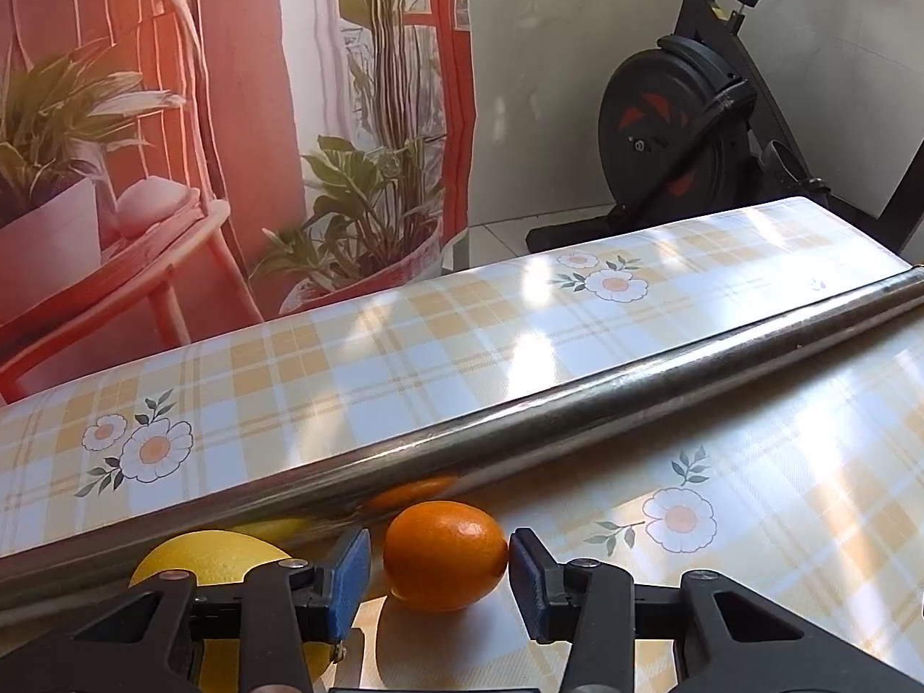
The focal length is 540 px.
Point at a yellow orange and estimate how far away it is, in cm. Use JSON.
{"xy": [447, 553], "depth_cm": 15.5}
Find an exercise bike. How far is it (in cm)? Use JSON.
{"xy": [693, 127], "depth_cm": 88.7}
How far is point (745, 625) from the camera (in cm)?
7.7
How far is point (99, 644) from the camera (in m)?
0.064
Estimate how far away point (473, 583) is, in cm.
15.5
